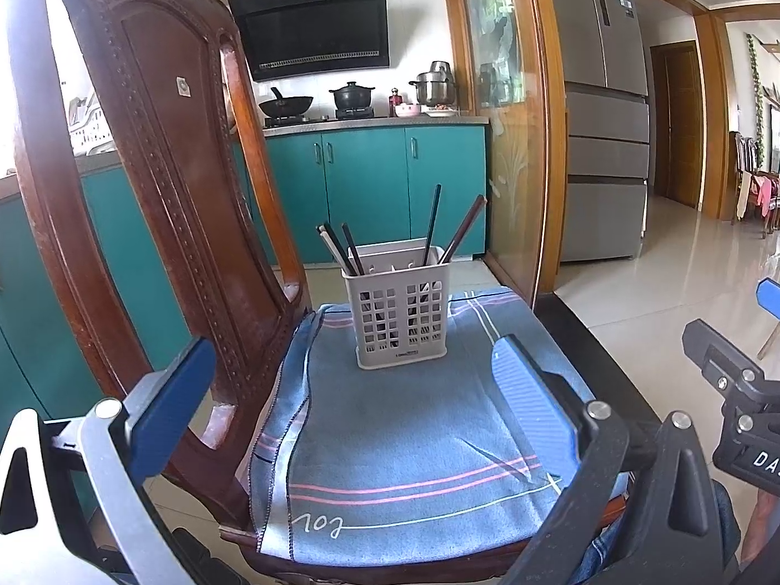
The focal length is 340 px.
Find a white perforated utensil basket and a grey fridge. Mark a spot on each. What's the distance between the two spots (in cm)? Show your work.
White perforated utensil basket: at (399, 299), depth: about 44.3 cm
Grey fridge: at (603, 59), depth: about 124.4 cm
Gap across the image: about 164.9 cm
Depth gap = 124.4 - 44.3 = 80.1 cm
Distance = sqrt(gap across the image^2 + depth gap^2) = sqrt(164.9^2 + 80.1^2) = 183.3 cm
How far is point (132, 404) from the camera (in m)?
0.073
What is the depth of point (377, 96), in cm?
201.8
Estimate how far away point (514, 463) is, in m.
0.275
